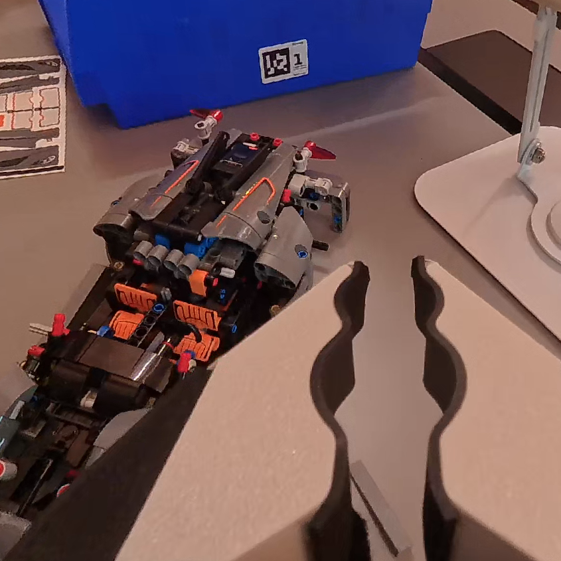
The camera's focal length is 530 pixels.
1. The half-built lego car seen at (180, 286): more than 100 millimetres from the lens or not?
yep
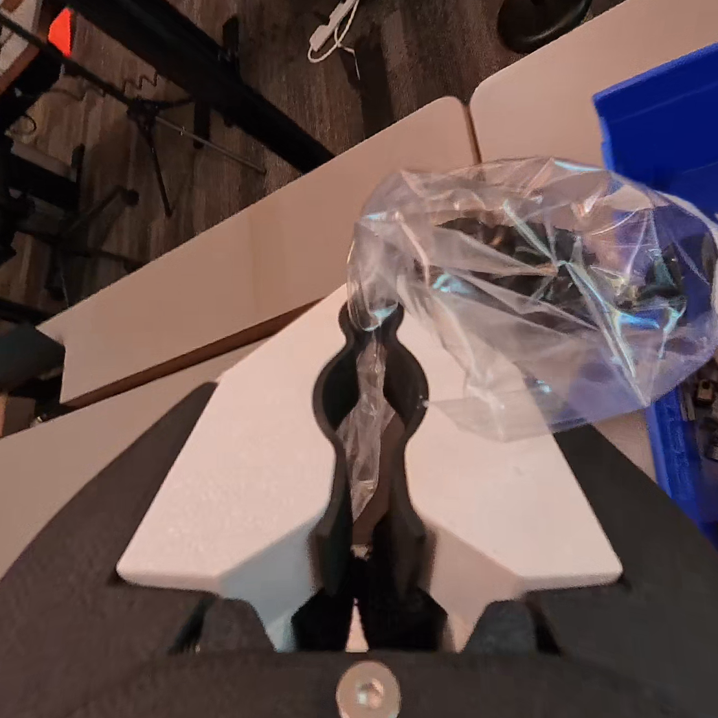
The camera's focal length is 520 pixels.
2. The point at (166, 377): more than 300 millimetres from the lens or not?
yep
